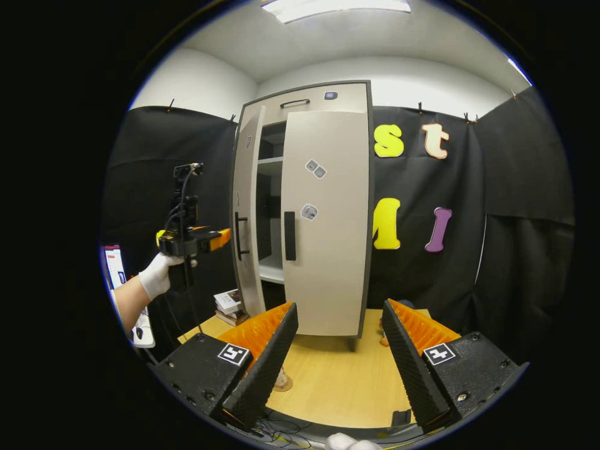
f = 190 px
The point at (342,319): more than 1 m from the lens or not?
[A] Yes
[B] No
[B]
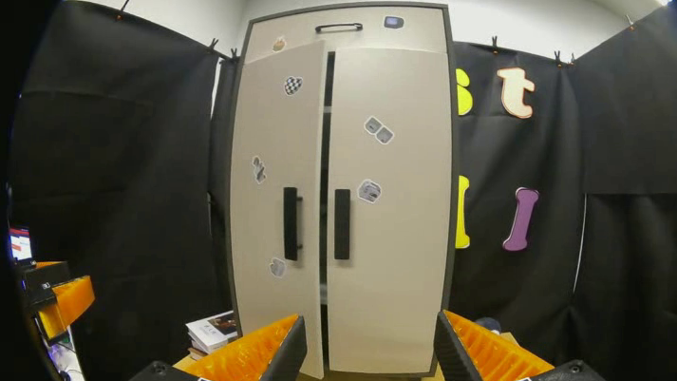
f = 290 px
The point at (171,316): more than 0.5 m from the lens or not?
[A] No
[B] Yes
[B]
